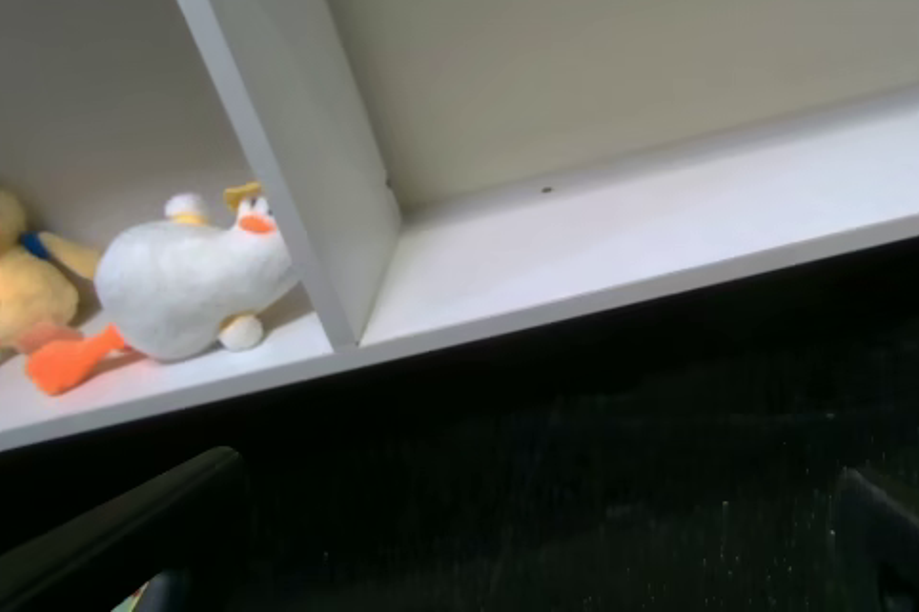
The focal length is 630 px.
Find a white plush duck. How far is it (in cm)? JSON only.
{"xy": [193, 275], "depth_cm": 32.2}
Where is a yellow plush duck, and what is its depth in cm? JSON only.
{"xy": [10, 290], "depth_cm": 39.3}
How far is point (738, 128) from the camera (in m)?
0.487
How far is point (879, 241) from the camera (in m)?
0.311
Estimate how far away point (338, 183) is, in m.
0.347
